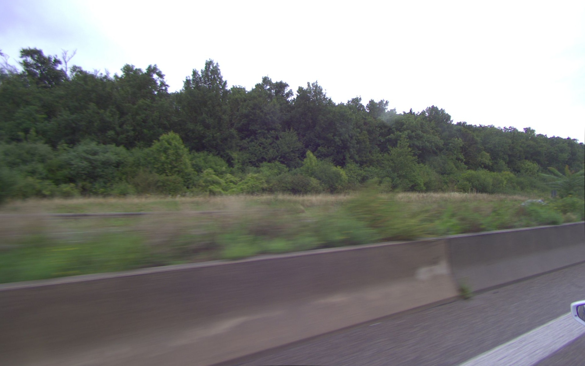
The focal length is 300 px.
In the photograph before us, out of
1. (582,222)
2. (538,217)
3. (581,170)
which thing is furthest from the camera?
(581,170)

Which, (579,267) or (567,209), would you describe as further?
(567,209)

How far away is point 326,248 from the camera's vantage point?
362 cm

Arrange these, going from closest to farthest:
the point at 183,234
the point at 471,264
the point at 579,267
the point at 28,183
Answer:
the point at 183,234 < the point at 471,264 < the point at 579,267 < the point at 28,183

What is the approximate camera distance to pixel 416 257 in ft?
13.3

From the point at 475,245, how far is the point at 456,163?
70072 millimetres

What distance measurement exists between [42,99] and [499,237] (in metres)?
50.4

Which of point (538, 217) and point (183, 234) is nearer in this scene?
point (183, 234)

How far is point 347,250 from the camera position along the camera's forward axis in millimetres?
3534

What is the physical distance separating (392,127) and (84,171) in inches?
2010

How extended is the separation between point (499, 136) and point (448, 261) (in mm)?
88611

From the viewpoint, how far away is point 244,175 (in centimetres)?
3234

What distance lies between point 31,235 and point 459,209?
6046 millimetres

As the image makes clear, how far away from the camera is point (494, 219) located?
6.24m

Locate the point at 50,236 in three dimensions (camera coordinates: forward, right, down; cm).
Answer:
(323, -264, 53)

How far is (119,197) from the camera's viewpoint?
21.5m

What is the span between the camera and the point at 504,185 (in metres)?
59.0

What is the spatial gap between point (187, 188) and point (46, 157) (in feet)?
40.5

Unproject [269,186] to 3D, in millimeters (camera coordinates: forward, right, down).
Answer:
(32640, -2748, 145)

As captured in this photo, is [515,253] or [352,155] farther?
[352,155]

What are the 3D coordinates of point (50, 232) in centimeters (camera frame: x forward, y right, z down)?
(297, -242, 45)

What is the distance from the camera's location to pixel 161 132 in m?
36.8

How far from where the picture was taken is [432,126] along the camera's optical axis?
232 ft
